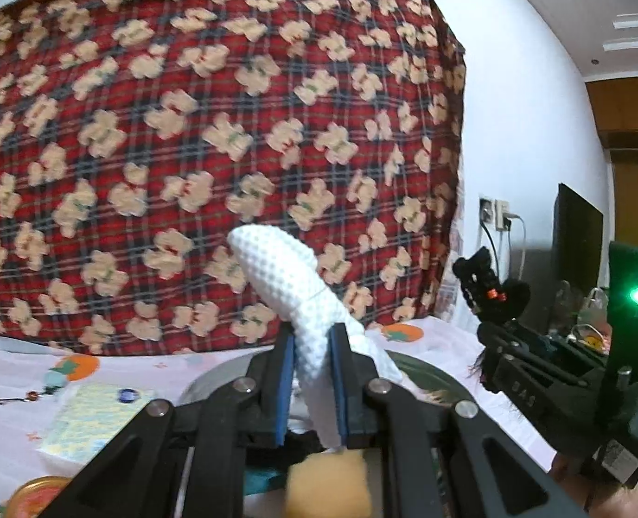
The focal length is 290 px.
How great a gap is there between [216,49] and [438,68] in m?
0.511

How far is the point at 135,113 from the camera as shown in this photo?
12.21 inches

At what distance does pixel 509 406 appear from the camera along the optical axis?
0.282 m

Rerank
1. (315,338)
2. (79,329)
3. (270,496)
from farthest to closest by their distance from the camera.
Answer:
(79,329) → (270,496) → (315,338)

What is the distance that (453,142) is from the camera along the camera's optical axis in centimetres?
55.0

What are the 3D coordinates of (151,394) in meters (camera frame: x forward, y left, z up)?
(0.228, 0.170, -0.139)

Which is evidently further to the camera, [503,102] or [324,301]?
[503,102]

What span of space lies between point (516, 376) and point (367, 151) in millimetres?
451

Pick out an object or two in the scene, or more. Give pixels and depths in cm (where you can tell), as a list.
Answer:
- yellow sponge [327,490]: 14.3 cm
- beaded string [28,397]
- white waffle-knit cloth [288,281]: 11.6 cm
- red plaid bear blanket [181,152]: 35.9 cm
- metal basin [431,376]: 26.8 cm

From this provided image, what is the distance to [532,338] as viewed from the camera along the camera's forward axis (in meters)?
0.175

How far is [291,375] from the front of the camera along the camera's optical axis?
0.306ft

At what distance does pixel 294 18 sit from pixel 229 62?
15.9cm

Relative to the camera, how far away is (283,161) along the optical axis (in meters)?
0.420

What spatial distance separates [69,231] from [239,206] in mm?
273

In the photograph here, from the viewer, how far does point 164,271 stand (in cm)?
37.5

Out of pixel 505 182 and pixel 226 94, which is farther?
pixel 505 182

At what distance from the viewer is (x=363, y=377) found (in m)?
0.086

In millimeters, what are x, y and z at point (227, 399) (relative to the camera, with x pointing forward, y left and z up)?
(71, 26, -41)
